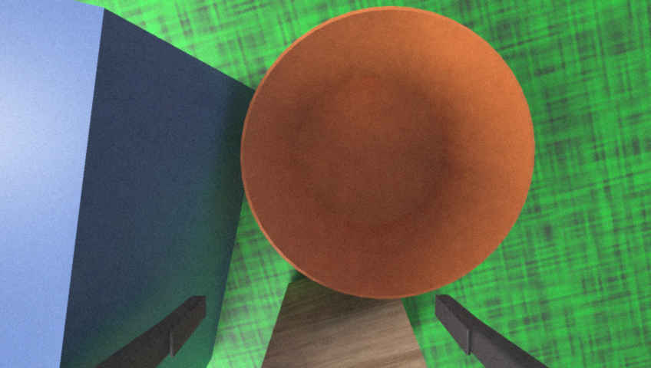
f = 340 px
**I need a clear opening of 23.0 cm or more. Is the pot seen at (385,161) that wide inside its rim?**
no

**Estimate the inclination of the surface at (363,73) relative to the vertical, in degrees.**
around 18 deg

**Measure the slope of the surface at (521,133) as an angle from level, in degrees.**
around 84 deg

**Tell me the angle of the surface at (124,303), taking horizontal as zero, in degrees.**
around 90 deg

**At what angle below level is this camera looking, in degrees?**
around 82 deg

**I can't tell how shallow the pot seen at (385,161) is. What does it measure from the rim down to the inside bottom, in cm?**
around 7.4 cm

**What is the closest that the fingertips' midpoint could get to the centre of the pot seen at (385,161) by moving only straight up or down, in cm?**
around 6.8 cm

